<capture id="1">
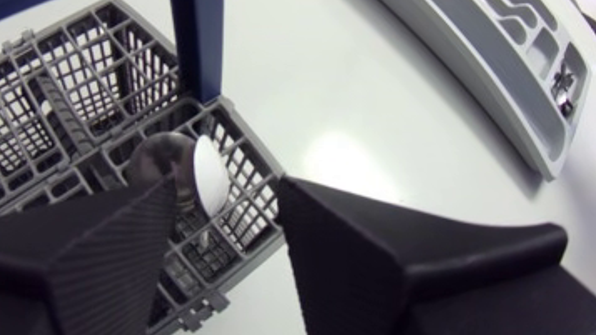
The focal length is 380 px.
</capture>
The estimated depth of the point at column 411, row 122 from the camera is 13 inches.
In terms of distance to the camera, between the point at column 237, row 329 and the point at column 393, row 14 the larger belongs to the point at column 393, row 14.
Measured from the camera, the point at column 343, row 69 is 13 inches away.
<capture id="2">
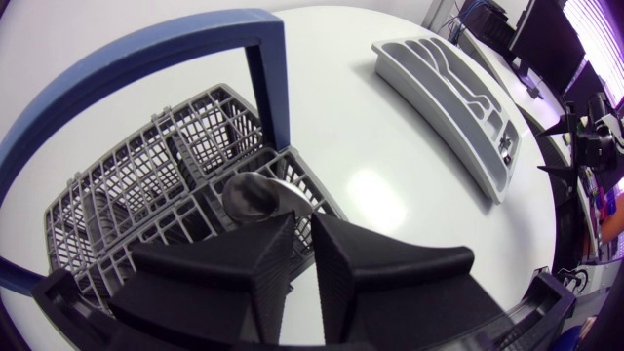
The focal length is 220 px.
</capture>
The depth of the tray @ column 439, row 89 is 14 inches.
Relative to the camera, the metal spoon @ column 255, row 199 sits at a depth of 4 inches.
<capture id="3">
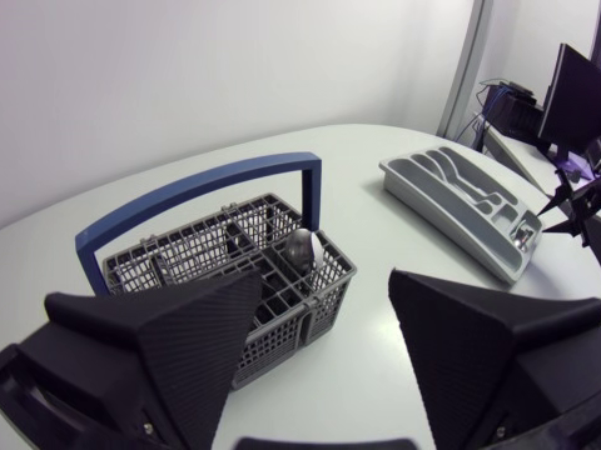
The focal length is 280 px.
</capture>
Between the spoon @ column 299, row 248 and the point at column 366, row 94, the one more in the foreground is the spoon @ column 299, row 248.
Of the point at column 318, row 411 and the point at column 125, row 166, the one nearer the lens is the point at column 318, row 411.
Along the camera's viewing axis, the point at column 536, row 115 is 36 inches out.
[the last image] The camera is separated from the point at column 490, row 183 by 23 inches.
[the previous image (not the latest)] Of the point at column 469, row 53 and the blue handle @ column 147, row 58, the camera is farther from the point at column 469, row 53.
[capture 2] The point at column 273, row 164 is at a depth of 5 inches.
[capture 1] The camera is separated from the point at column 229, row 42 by 13 inches.
